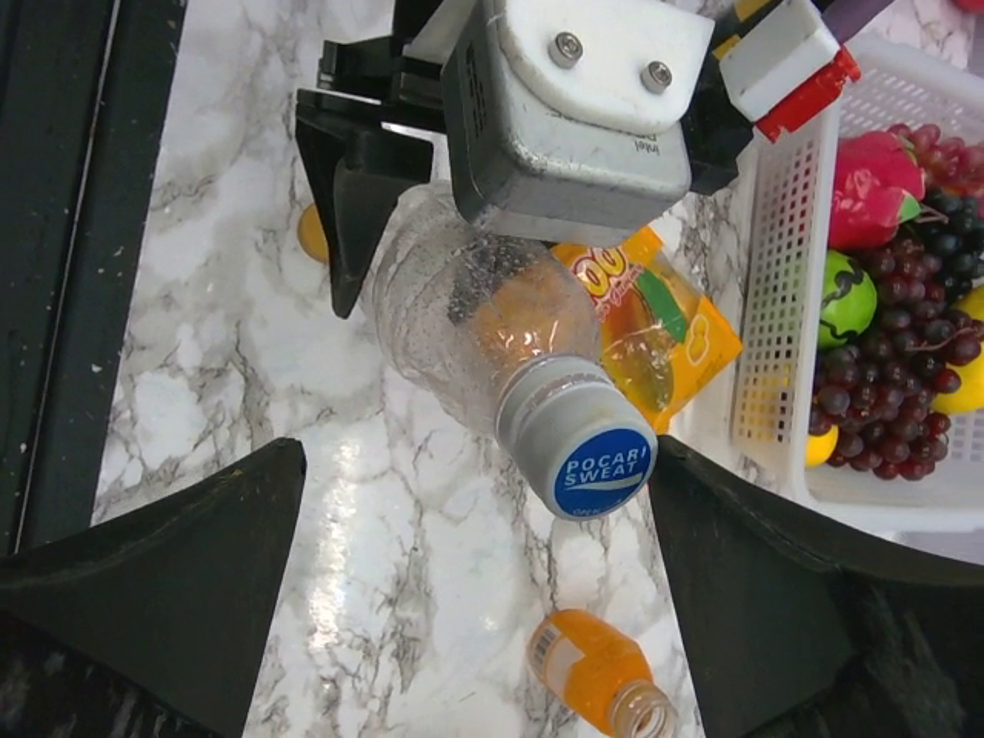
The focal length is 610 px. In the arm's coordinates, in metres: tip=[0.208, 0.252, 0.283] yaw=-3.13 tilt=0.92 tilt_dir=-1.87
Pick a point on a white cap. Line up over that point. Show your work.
White cap: pixel (585, 449)
Where the gripper would land: (336, 398)
Offset right in the image ≈ 0.015 m
Offset up in the image ≈ 0.004 m
Image right, in the arm's axes = (cos(yaw), sin(yaw)) = (cos(-3.13), sin(-3.13)) = (-1.000, -0.012)
Image up, in the arm's axes = (-sin(yaw), cos(yaw)) = (0.012, -1.000)
Move = offset right · image right + offset up · image up = 0.015 · (-1.000, -0.012) + 0.004 · (0.012, -1.000) = (-0.015, -0.004) m
Target = tip + move = (0.208, 0.252) + (-0.015, -0.004) = (0.193, 0.248) m
Distance to move = √((-0.015)² + (-0.004)²) = 0.016 m
Lined up before the move (within 0.02 m)? 0.016 < 0.02, so yes
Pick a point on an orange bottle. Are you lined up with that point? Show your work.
Orange bottle: pixel (592, 669)
Where the gripper would land: (336, 398)
Offset right in the image ≈ 0.152 m
Offset up in the image ≈ -0.180 m
Image right, in the arm's axes = (cos(yaw), sin(yaw)) = (cos(-3.13), sin(-3.13)) = (-1.000, -0.012)
Image up, in the arm's axes = (-sin(yaw), cos(yaw)) = (0.012, -1.000)
Move = offset right · image right + offset up · image up = 0.152 · (-1.000, -0.012) + (-0.180) · (0.012, -1.000) = (-0.154, 0.178) m
Target = tip + move = (0.208, 0.252) + (-0.154, 0.178) = (0.054, 0.430) m
Distance to move = √((-0.154)² + 0.178²) = 0.235 m
Lined up (within 0.02 m)? 0.235 ≥ 0.02, so no
